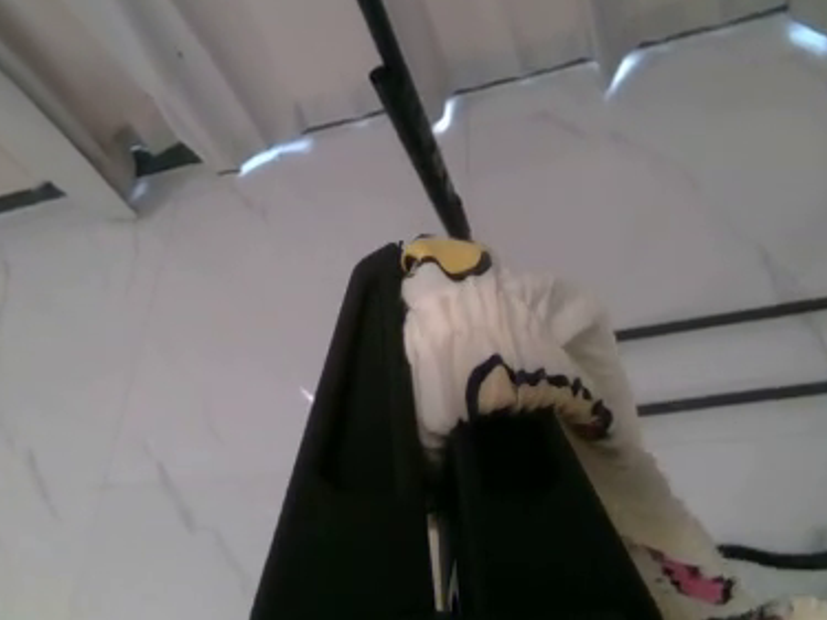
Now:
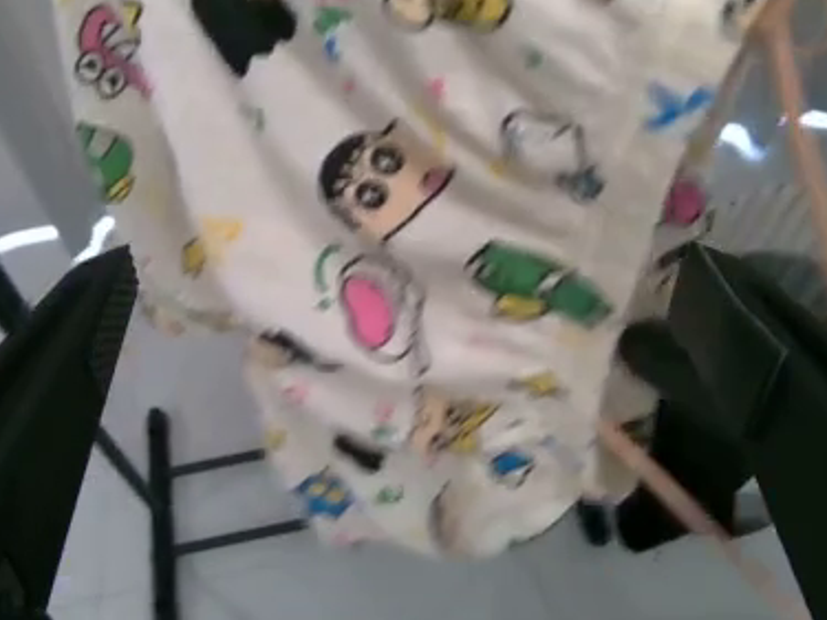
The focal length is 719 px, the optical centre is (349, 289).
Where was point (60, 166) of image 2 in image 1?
[417, 56]
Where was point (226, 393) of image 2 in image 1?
[594, 269]
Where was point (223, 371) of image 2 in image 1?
[590, 248]
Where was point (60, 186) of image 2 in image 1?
[416, 76]
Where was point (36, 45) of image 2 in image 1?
out of view
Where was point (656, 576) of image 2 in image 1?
out of view
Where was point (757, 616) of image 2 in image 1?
out of view
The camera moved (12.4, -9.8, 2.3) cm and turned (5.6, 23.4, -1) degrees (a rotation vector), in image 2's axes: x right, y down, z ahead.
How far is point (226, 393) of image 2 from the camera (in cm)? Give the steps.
In image 1: (594, 269)
Lens distortion: small
With the camera's turn undone = (594, 269) rotated by (-5.6, -23.4, 1) degrees = (291, 341)
Parallax in x = 291 - 226 = 65 px
Pixels from centre = 291 - 349 = -58 px
Depth = (focal length × move right - pixels from centre × move ahead) / parallax = (719 × 12.4 - (-58) × 2.3) / 65 = (8915.6 - (-133.4)) / 65 = 9049 / 65 = 139.2 cm
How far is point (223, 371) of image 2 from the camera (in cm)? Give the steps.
In image 1: (590, 248)
Lens distortion: small
With the camera's turn undone = (590, 248) rotated by (-5.6, -23.4, 1) degrees = (288, 321)
Parallax in x = 288 - 223 = 65 px
Pixels from centre = 288 - 349 = -61 px
Depth = (focal length × move right - pixels from centre × move ahead) / parallax = (719 × 12.4 - (-61) × 2.3) / 65 = (8915.6 - (-140.3)) / 65 = 9055.9 / 65 = 139.3 cm
